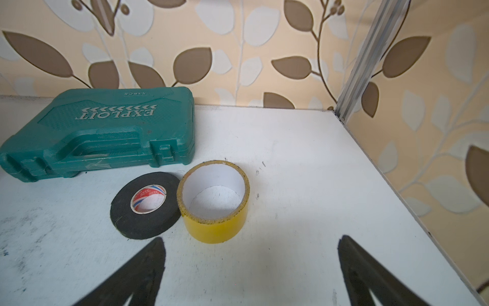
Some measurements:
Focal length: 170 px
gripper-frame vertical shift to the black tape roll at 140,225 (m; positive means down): 0.084
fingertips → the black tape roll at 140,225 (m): 0.180
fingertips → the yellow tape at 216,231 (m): 0.116
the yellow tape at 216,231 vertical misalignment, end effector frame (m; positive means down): 0.080
